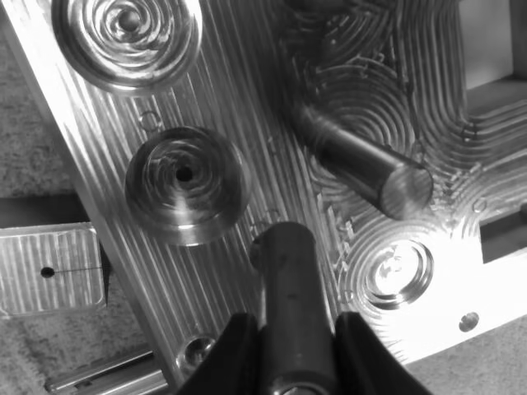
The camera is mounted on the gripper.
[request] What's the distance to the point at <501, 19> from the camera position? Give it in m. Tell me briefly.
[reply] Maybe 0.199 m.
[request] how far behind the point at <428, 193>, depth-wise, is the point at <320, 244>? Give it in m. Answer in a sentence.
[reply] The gap is 0.047 m.
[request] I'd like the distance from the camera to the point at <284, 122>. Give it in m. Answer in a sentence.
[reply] The camera is 0.165 m from the point at <284, 122>.
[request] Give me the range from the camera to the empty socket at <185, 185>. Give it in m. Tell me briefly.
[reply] About 0.168 m.
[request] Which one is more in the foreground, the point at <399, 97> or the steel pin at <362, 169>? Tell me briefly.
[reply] The steel pin at <362, 169>, it seems.
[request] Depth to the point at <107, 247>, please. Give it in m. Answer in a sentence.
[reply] It's about 0.166 m away.
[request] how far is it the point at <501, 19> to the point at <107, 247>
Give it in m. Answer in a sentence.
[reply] It comes to 0.172 m.
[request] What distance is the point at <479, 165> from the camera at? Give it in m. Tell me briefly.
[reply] Depth: 0.193 m.
